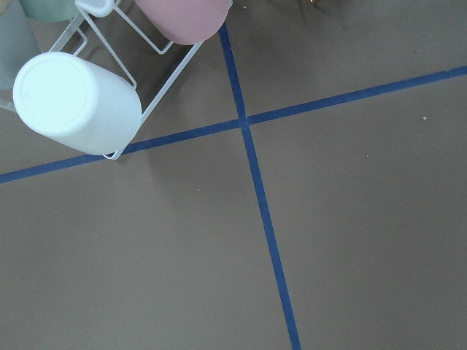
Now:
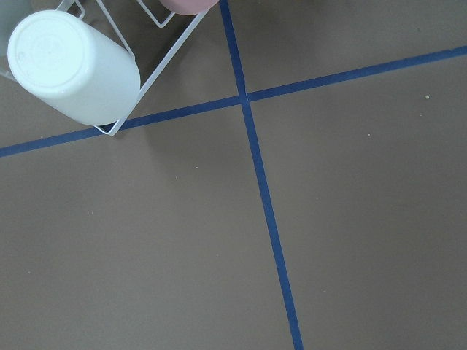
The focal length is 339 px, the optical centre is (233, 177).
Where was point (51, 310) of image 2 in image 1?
[56, 332]
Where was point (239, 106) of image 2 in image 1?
[239, 129]
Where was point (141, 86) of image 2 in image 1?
[143, 112]
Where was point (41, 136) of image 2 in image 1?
[46, 161]
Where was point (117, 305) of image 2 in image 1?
[121, 327]
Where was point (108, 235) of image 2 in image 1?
[111, 257]
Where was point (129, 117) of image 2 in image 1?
[131, 142]
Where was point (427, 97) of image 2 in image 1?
[424, 118]
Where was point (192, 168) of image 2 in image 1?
[193, 190]
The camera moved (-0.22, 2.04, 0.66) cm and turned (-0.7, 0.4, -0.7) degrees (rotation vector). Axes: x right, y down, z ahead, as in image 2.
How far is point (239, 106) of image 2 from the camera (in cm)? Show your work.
In image 1: (239, 129)
Lens distortion: small
Corrected for the turn = (239, 129) rotated by (0.7, -0.4, 0.7) degrees = (237, 125)
Disparity in y = 125 - 106 = 19 px
Pixels from centre = 125 - 177 = -52 px
Depth = (focal length · move down - pixels from centre · move ahead) / disparity = (339 · 2.04 - (-52) · 0.66) / 19 = (691.56 - (-34.32)) / 19 = 725.88 / 19 = 38.2 cm
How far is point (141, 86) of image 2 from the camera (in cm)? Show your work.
In image 1: (143, 112)
Lens distortion: small
Corrected for the turn = (143, 112) rotated by (0.7, -0.4, 0.7) degrees = (141, 106)
Disparity in y = 106 - 86 = 20 px
Pixels from centre = 106 - 177 = -71 px
Depth = (focal length · move down - pixels from centre · move ahead) / disparity = (339 · 2.04 - (-71) · 0.66) / 20 = (691.56 - (-46.86)) / 20 = 738.42 / 20 = 36.9 cm
